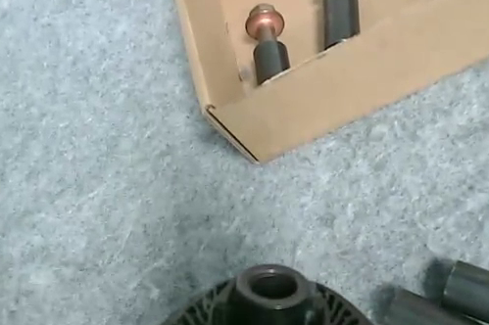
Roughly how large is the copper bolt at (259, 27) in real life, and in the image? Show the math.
Physical size ≈ 1.9 cm
Opposite edges: (250, 37), (277, 10)
Size in the image = √((277 − 250)² + (37 − 10)²) = 38 px
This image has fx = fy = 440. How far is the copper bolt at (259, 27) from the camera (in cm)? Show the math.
Depth = focal length × physical size / size in the image = 440 × 1.9 / 38 = 22.0 cm
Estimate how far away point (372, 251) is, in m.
0.185
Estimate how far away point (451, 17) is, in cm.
16.7
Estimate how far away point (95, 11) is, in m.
0.319
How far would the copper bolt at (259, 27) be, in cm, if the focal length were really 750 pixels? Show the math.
Depth = focal length × physical size / size in the image = 750 × 1.9 / 38 = 37.5 cm
